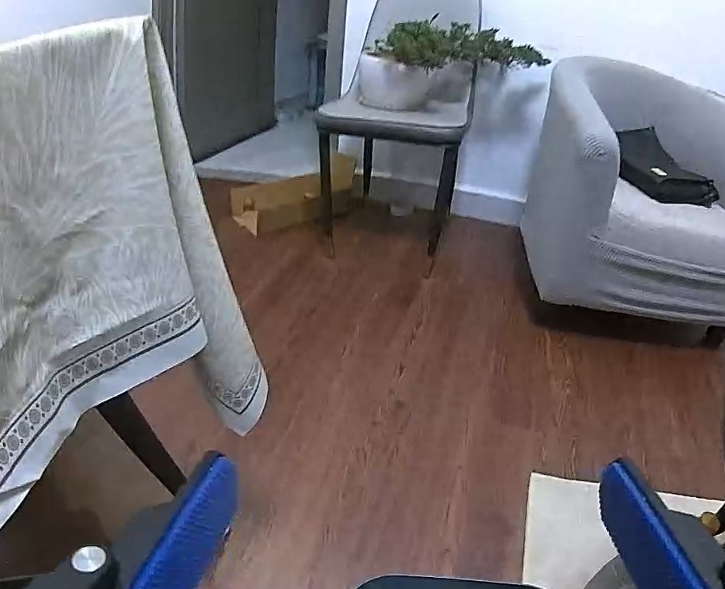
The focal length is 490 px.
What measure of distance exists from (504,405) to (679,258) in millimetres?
539

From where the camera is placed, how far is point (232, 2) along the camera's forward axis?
6.737ft

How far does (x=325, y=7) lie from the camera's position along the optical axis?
9.583 ft

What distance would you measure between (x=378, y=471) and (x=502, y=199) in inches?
46.02

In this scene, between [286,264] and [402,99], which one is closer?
[402,99]

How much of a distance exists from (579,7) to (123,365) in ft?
5.199

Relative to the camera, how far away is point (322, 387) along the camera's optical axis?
1009mm

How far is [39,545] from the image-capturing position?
63.6 centimetres

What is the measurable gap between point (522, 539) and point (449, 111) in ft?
3.646

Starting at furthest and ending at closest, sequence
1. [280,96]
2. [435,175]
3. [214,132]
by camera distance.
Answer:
[280,96] > [214,132] > [435,175]

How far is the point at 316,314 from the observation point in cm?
122.6

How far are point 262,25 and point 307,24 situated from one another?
54.0 cm

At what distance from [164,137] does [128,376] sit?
0.195m

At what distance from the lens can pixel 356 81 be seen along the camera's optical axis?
4.711 ft

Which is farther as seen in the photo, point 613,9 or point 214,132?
point 214,132

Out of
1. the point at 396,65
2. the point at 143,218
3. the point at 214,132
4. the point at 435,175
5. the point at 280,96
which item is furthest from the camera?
the point at 280,96

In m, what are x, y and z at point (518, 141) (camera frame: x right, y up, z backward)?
(0.525, 0.532, -1.567)

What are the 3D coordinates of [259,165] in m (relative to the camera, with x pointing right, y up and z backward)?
(-0.474, 0.586, -2.150)

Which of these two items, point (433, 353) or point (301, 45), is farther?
point (301, 45)

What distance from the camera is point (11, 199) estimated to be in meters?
0.246

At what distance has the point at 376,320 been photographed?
120.5 cm

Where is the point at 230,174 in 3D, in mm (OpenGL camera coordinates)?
(-592, 532, -2077)

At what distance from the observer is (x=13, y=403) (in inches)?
10.73
